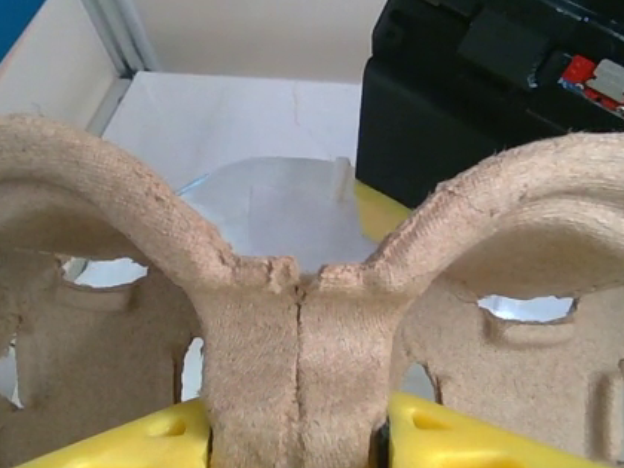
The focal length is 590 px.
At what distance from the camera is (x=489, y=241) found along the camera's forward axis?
8.6cm

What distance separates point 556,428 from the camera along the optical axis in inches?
4.54

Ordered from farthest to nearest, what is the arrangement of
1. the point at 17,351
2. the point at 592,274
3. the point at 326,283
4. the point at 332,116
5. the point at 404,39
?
the point at 332,116, the point at 404,39, the point at 17,351, the point at 592,274, the point at 326,283

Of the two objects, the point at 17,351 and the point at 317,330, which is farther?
the point at 17,351

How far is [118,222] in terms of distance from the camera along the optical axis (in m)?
0.076

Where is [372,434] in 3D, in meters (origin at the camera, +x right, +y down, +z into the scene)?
(0.008, 0.025, 0.075)

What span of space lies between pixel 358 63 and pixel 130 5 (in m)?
0.275

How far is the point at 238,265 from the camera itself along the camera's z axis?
7.3 centimetres

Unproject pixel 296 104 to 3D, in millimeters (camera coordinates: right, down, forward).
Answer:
(-17, -141, 629)

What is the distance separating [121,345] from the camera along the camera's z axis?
0.368ft

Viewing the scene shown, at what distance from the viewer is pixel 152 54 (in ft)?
2.365

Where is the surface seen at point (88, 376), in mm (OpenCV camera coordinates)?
(-44, 28, 115)

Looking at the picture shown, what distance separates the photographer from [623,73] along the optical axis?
0.126 metres

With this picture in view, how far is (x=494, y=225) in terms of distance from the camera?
0.251ft

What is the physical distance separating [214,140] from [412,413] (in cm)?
55.9

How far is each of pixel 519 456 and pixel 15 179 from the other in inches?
2.95

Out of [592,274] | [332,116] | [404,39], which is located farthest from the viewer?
[332,116]

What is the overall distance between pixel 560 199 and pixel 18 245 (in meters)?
0.086

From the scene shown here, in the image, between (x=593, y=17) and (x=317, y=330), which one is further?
(x=593, y=17)

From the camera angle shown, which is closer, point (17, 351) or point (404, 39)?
point (17, 351)

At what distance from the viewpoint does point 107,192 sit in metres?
0.074
